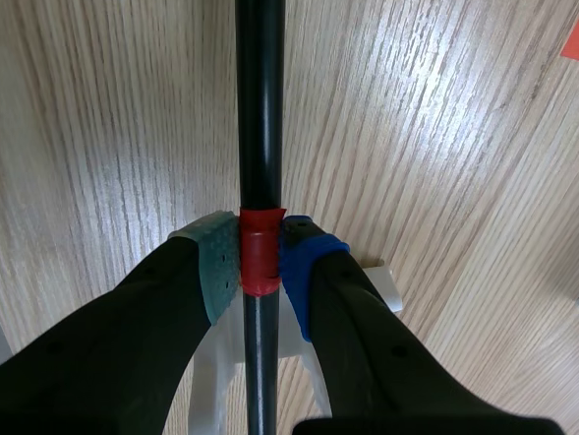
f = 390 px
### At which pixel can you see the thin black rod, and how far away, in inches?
(259, 101), 3.5 inches

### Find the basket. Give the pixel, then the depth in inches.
Can't see any basket

